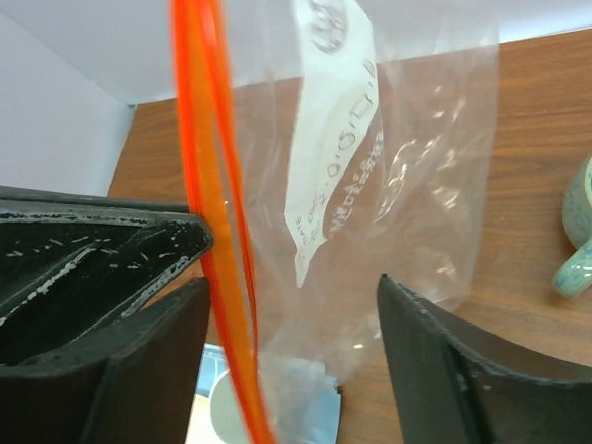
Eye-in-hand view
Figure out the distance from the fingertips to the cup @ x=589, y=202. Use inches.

Approximately 9.3 in.

